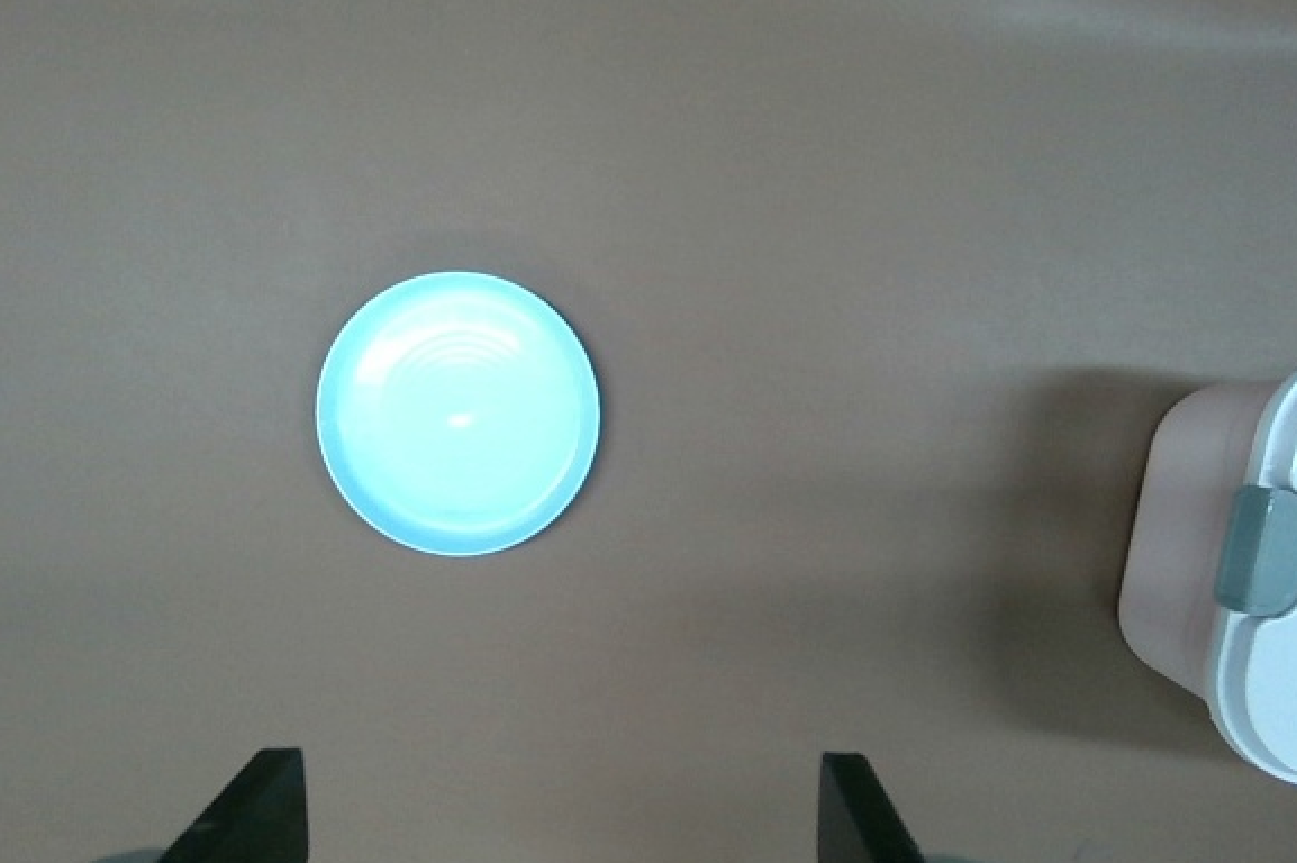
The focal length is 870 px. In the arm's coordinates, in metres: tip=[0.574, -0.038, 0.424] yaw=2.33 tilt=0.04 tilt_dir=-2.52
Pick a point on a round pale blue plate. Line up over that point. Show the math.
Round pale blue plate: pixel (459, 412)
Going straight down, the gripper lands at: (599, 532)
Gap right in the picture ~ -0.091 m
Gap up in the picture ~ 0.082 m
Picture right, in the arm's axes = (cos(yaw), sin(yaw)) = (cos(2.33), sin(2.33)) = (-0.688, 0.725)
Picture up, in the arm's axes = (-sin(yaw), cos(yaw)) = (-0.725, -0.688)
Move = gap right * picture right + gap up * picture up = -0.091 * (-0.688, 0.725) + 0.082 * (-0.725, -0.688) = (0.003, -0.122) m
Target = tip + move = (0.574, -0.038) + (0.003, -0.122) = (0.577, -0.160) m
Distance to move = sqrt(0.003**2 + (-0.122)**2) = 0.122 m
Lined up before the move (within 0.02 m)? 0.122 >= 0.02, so no
